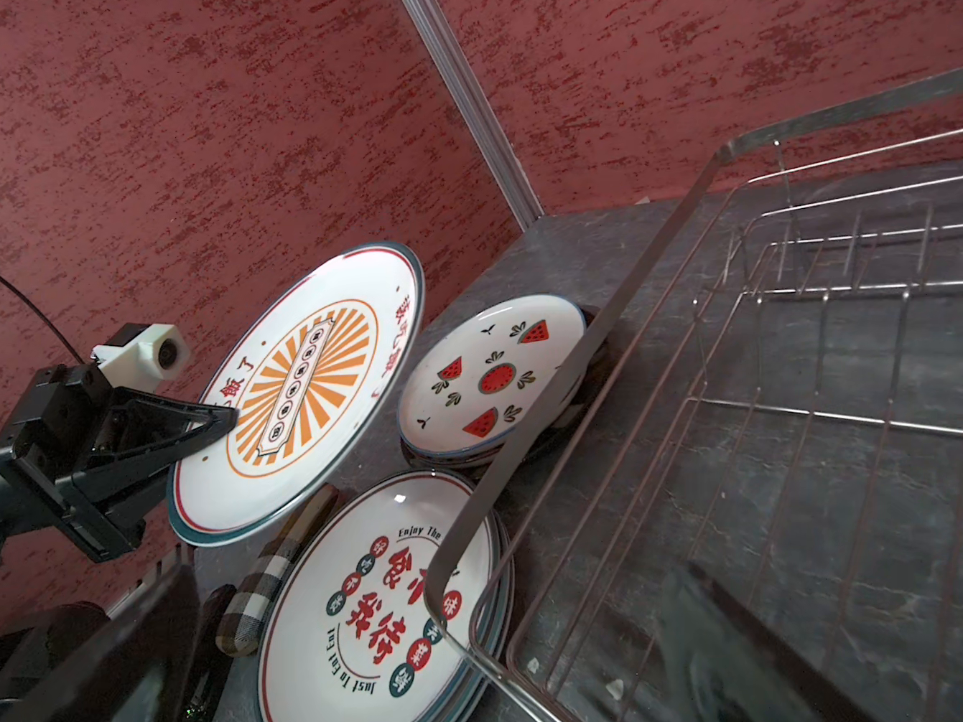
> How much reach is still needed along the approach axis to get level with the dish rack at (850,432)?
15.6 cm ahead.
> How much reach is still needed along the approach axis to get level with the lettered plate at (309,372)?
17.2 cm ahead.
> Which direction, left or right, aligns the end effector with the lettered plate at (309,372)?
Confirmed: left.
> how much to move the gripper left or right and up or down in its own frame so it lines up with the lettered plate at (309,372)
Shift 6.2 cm left and 6.3 cm down.
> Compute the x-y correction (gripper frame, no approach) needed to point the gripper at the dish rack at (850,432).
It's 24.8 cm right and 9.3 cm down in the gripper's frame.
